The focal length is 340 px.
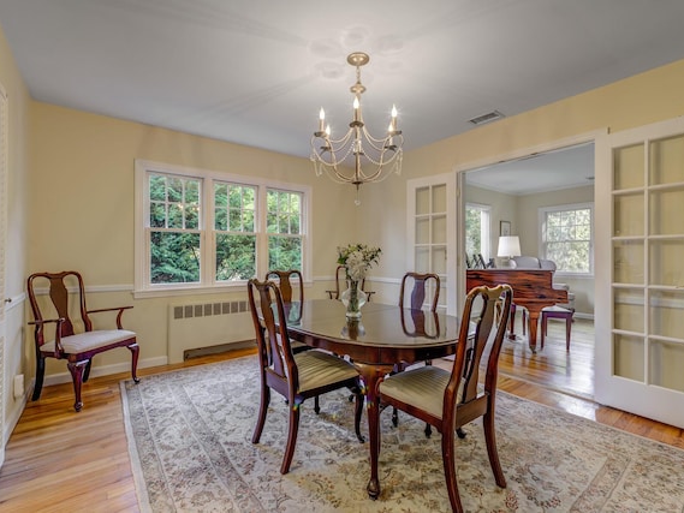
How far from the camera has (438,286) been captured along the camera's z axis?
2829 mm

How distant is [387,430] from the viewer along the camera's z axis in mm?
2235

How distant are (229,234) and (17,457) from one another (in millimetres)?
2590

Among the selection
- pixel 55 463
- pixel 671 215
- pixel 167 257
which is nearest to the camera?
pixel 55 463

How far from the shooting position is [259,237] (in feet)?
14.1

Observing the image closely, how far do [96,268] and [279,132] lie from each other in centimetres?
225

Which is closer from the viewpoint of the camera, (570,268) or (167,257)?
(167,257)

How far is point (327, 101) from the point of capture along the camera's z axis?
2912mm

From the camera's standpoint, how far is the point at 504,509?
1523 mm

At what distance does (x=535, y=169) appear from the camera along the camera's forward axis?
5.26 meters

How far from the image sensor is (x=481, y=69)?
7.92 feet

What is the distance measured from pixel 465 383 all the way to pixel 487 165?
2.61 metres

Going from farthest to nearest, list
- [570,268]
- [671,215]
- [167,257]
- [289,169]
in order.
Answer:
[570,268]
[289,169]
[167,257]
[671,215]

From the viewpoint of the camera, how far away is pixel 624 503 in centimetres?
157

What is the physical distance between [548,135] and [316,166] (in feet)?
8.82

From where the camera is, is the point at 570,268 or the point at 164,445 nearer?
the point at 164,445

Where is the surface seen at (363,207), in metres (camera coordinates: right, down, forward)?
(0.32, -0.73, 5.05)

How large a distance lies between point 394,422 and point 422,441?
0.25 metres

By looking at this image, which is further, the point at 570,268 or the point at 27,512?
the point at 570,268

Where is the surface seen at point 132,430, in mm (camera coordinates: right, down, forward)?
(-1369, 1142, 2247)

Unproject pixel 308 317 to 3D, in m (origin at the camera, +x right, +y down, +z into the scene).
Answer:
(-0.23, 0.42, 2.35)

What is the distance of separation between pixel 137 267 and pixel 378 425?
298 cm

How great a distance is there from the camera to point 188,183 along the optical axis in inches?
152
